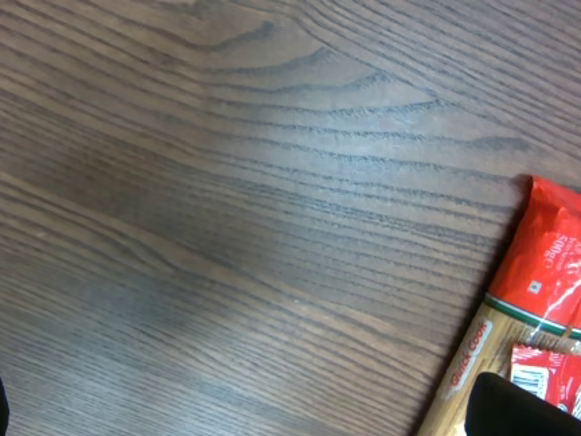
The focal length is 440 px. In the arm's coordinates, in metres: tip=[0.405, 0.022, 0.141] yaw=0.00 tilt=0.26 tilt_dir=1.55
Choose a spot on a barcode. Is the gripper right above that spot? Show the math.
Barcode: at (534, 377)
Spot straight below the gripper: (226, 252)
Gap right in the picture ~ 0.152 m
Gap up in the picture ~ -0.053 m
Picture right, in the arm's axes = (cos(yaw), sin(yaw)) = (cos(0.00), sin(0.00)) = (1.000, 0.000)
Picture up, in the arm's axes = (-sin(yaw), cos(yaw)) = (0.000, 1.000)
Move = gap right * picture right + gap up * picture up = 0.152 * (1.000, 0.000) + (-0.053) * (0.000, 1.000) = (0.152, -0.053) m
New position = tip + move = (0.405, 0.022) + (0.152, -0.053) = (0.557, -0.031) m
Distance to move = sqrt(0.152**2 + (-0.053)**2) = 0.161 m
Lined up (within 0.02 m)? 0.161 >= 0.02, so no
